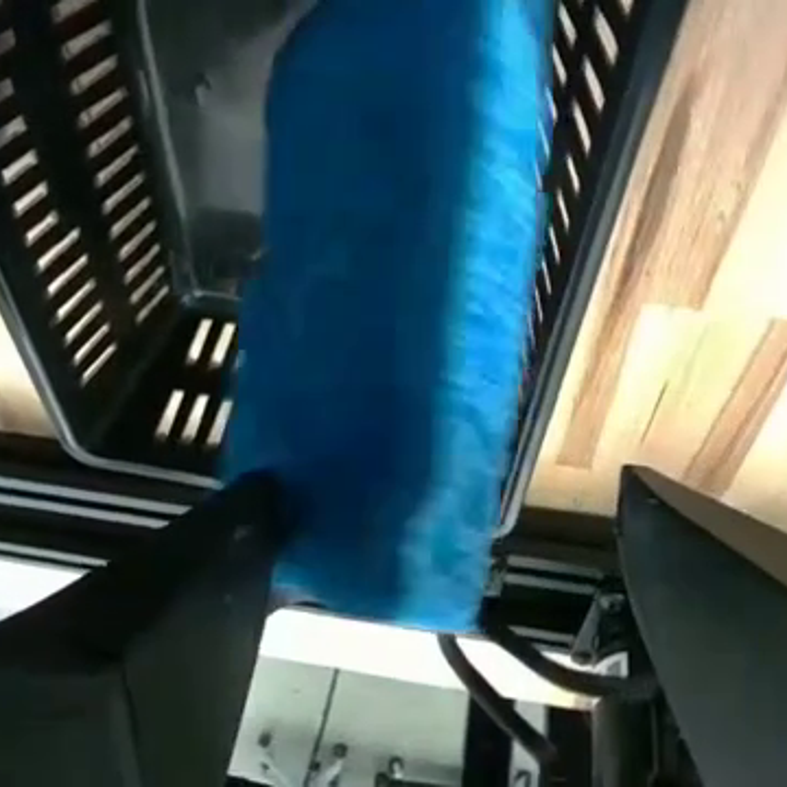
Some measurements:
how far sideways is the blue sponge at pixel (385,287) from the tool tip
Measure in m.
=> left 0.012m
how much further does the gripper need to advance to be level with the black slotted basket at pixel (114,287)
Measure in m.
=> 0.074m
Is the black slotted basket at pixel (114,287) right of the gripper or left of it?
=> left
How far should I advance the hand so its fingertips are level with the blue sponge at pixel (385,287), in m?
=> 0.005m
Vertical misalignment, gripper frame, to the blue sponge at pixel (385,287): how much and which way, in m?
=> up 0.033m
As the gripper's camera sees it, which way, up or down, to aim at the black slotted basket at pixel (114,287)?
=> up
